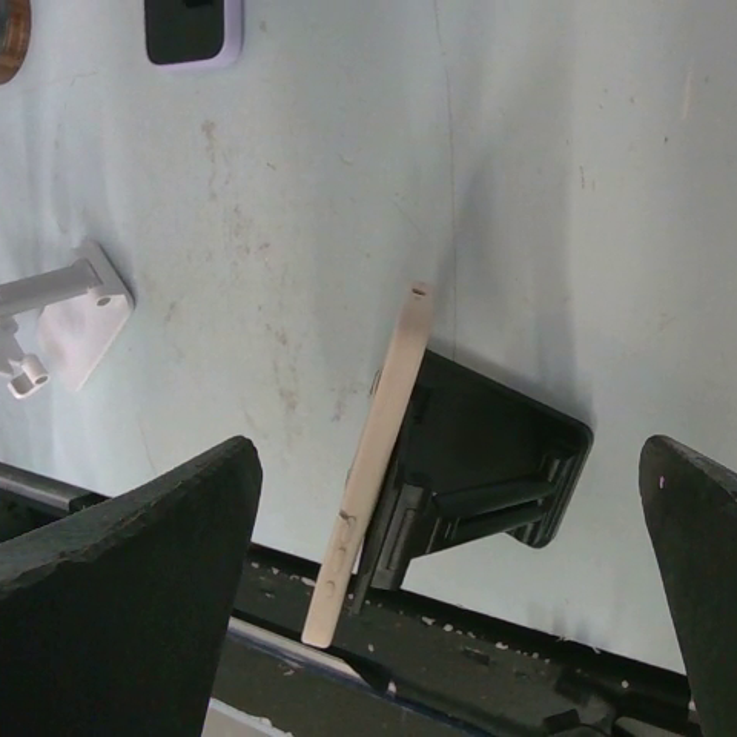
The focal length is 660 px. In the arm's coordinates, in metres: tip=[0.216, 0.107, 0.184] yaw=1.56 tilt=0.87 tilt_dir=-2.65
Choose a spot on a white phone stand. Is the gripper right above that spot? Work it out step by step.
White phone stand: at (79, 295)
Where the gripper would land: (642, 356)
Offset right in the image ≈ -0.366 m
Offset up in the image ≈ 0.025 m
Image right, in the arm's axes = (cos(yaw), sin(yaw)) = (cos(1.56), sin(1.56)) = (0.011, 1.000)
Image up, in the arm's axes = (-sin(yaw), cos(yaw)) = (-1.000, 0.011)
Move = offset right × image right + offset up × image up = -0.366 × (0.011, 1.000) + 0.025 × (-1.000, 0.011) = (-0.029, -0.366) m
Goal = tip + move = (0.216, 0.107) + (-0.029, -0.366) = (0.187, -0.259) m
Length of the move = √((-0.029)² + (-0.366)²) = 0.367 m
Lined up (within 0.02 m)? 0.367 ≥ 0.02, so no
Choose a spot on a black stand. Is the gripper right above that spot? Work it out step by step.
Black stand: at (490, 452)
Where the gripper would land: (642, 356)
Offset right in the image ≈ -0.065 m
Offset up in the image ≈ -0.048 m
Image right, in the arm's axes = (cos(yaw), sin(yaw)) = (cos(1.56), sin(1.56)) = (0.011, 1.000)
Image up, in the arm's axes = (-sin(yaw), cos(yaw)) = (-1.000, 0.011)
Move = offset right × image right + offset up × image up = -0.065 × (0.011, 1.000) + (-0.048) × (-1.000, 0.011) = (0.047, -0.066) m
Goal = tip + move = (0.216, 0.107) + (0.047, -0.066) = (0.263, 0.041) m
Length of the move = √(0.047² + (-0.066)²) = 0.081 m
Lined up (within 0.02 m)? 0.081 ≥ 0.02, so no
